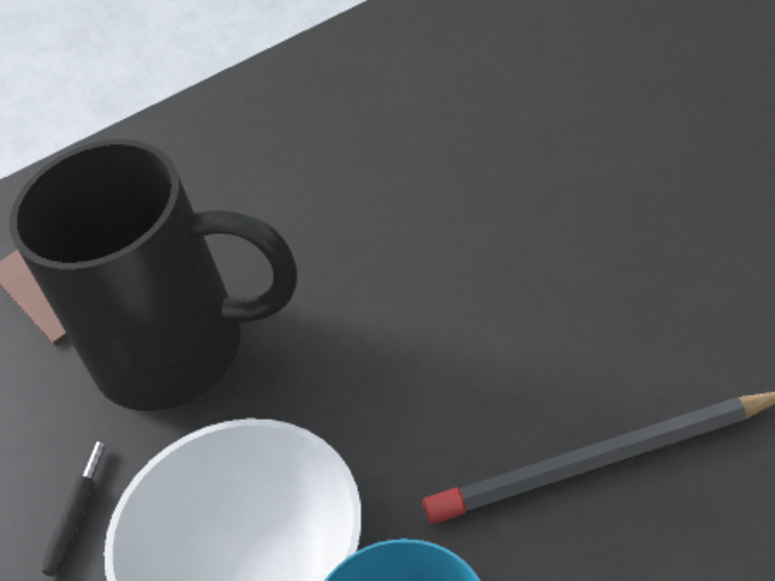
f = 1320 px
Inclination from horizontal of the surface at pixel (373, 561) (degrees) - 85 deg
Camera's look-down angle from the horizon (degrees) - 49 deg
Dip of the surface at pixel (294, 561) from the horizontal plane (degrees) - 0 deg
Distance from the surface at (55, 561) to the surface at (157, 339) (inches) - 3.7 inches
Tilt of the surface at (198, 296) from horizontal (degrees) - 90 deg
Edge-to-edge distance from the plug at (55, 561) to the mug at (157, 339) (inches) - 0.8 inches
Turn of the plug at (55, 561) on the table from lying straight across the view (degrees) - 78 deg
